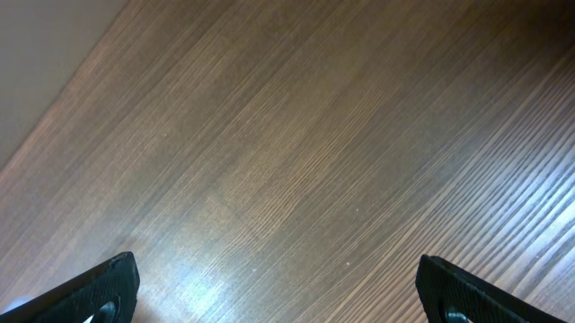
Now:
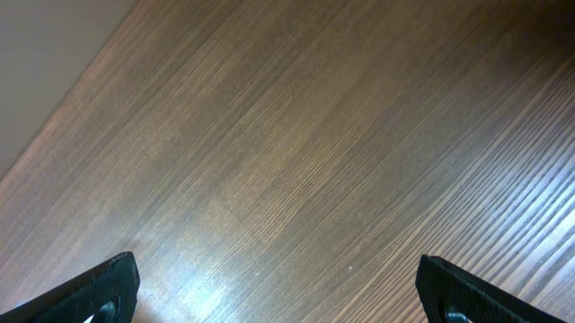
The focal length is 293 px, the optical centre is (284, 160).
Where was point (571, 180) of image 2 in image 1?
[568, 176]
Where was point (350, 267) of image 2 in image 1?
[348, 263]
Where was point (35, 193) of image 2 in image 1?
[30, 189]
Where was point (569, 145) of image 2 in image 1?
[566, 141]
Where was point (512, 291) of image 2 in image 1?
[508, 286]
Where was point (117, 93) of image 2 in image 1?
[113, 89]
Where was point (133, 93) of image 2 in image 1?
[129, 89]
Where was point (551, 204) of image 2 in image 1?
[547, 199]
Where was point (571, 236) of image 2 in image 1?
[567, 231]
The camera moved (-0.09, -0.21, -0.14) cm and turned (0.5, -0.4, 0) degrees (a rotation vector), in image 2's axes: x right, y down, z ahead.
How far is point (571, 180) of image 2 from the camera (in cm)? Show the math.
Match in image 1: (568, 176)
Lens distortion: small
With the camera's turn undone = (568, 176) rotated by (-0.5, 0.4, 0) degrees = (572, 179)
Parallax in x = 572 - 571 = 1 px, too small to triangulate
Depth ≈ 32.7 cm
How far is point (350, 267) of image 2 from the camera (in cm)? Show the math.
Match in image 1: (348, 263)
Lens distortion: small
With the camera's turn undone = (348, 263) rotated by (-0.5, 0.4, 0) degrees = (350, 266)
Parallax in y = 266 - 267 = -1 px, too small to triangulate
Depth ≈ 35.9 cm
